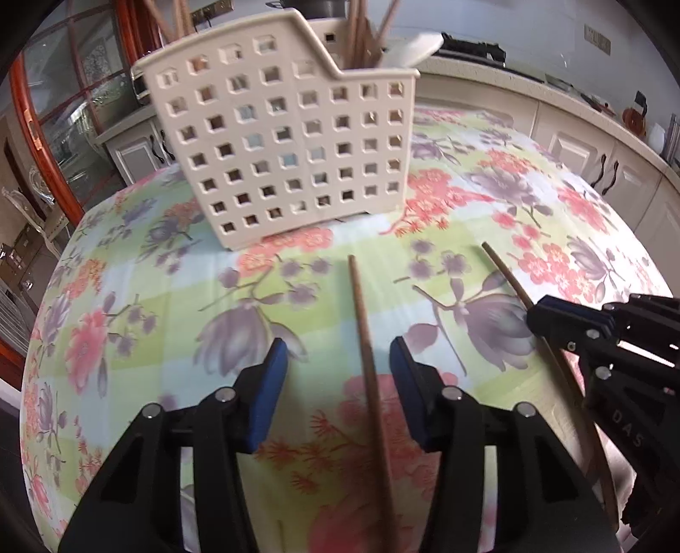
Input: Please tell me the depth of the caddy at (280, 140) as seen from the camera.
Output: approx. 131 millimeters
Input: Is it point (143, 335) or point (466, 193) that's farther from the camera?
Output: point (466, 193)
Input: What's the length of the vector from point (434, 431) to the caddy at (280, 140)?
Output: approx. 154 millimeters
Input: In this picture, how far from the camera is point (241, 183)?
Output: approx. 145 millimeters
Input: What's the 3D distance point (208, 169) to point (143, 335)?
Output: approx. 122 millimeters
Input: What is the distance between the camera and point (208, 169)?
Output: approx. 129 millimeters
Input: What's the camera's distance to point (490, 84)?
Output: approx. 371 millimeters
